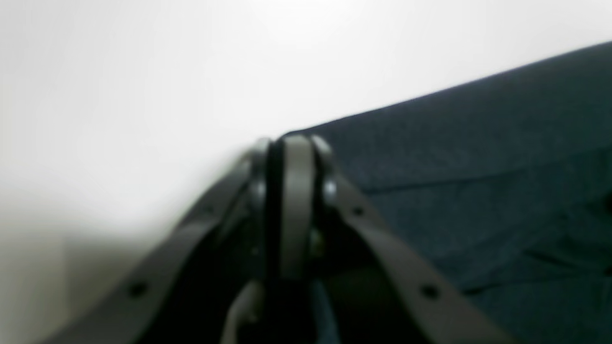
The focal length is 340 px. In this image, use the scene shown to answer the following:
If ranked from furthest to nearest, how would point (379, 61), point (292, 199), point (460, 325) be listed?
point (379, 61), point (292, 199), point (460, 325)

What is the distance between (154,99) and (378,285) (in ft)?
0.331

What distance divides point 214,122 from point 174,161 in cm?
2.3

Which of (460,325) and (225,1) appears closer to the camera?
(460,325)

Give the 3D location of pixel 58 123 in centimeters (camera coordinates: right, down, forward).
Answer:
(-9.0, -1.8, 11.7)

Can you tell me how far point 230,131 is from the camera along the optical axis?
133 millimetres

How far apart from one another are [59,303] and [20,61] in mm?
100

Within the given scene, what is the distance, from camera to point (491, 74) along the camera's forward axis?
15.0 cm

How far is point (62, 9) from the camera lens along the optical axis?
10.6 cm

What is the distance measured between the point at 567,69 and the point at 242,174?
0.152m

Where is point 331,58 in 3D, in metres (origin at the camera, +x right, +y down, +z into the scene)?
(0.009, -0.043, 0.132)

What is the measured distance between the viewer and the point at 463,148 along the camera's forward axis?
145 millimetres

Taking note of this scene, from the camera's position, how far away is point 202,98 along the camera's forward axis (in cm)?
12.6

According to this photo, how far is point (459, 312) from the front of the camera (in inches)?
2.41

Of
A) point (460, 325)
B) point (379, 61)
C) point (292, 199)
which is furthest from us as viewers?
point (379, 61)

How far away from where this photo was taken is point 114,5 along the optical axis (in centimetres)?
11.0

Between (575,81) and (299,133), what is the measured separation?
0.124 metres

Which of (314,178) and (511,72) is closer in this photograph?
(314,178)

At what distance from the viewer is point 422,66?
0.141 metres

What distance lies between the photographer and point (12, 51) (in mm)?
107

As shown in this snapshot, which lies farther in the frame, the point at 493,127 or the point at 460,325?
the point at 493,127

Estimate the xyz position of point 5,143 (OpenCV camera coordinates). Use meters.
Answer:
(-0.109, -0.011, 0.115)

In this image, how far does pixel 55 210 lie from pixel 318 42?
122mm
